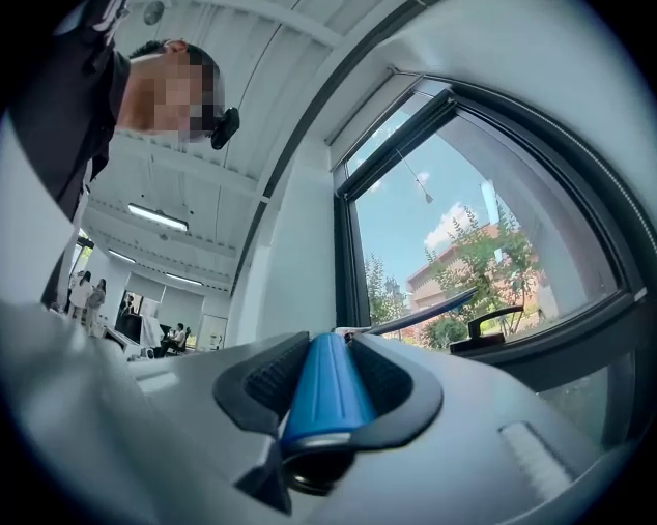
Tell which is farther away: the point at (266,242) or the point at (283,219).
The point at (266,242), by depth.
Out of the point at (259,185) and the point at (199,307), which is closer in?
I'd say the point at (259,185).
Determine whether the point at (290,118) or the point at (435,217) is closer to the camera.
The point at (435,217).
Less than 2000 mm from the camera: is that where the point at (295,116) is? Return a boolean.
true
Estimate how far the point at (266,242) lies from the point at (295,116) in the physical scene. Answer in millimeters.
About 1167 mm.
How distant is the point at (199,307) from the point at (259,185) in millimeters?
About 4909 mm apart.
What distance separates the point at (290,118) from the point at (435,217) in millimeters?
Around 1351 mm.
